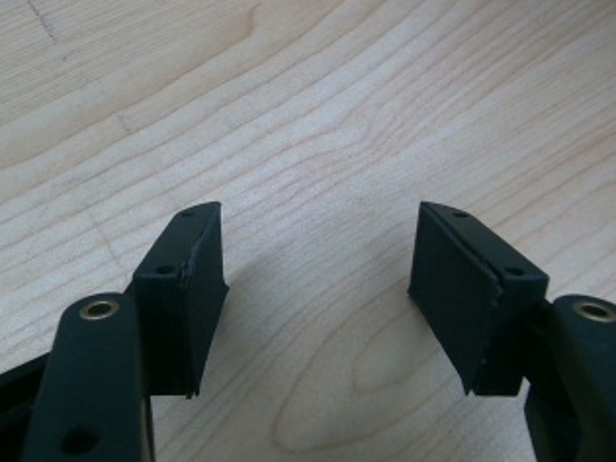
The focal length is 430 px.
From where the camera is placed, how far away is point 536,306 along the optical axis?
0.070m

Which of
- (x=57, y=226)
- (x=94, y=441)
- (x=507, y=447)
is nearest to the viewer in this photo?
(x=94, y=441)

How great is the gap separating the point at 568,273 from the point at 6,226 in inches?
6.09

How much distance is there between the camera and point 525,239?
0.116 metres

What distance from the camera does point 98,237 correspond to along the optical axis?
0.116 metres

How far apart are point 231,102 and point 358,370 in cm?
9.2

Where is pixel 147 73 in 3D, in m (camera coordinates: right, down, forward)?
(-0.056, -0.055, 0.146)

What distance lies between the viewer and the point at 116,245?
115mm

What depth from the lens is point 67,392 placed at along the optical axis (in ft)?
0.170

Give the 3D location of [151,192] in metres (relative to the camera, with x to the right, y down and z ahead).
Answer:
(-0.046, -0.011, 0.123)

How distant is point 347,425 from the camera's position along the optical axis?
0.312 feet

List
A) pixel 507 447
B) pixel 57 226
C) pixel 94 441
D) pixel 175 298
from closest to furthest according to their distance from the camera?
pixel 94 441, pixel 175 298, pixel 507 447, pixel 57 226

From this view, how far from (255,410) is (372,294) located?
4.0 cm

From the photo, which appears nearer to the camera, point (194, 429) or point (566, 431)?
point (566, 431)

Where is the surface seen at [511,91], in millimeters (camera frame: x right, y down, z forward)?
(66, -46, 141)

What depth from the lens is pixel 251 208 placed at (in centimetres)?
12.1

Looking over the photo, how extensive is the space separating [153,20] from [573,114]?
0.150 meters

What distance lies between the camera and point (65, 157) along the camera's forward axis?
0.423 ft

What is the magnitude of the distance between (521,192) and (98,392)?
0.116 m

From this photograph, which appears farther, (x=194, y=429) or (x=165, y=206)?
(x=165, y=206)

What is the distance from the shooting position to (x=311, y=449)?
93mm

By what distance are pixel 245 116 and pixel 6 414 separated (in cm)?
10.3

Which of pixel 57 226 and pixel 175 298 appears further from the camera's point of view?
pixel 57 226
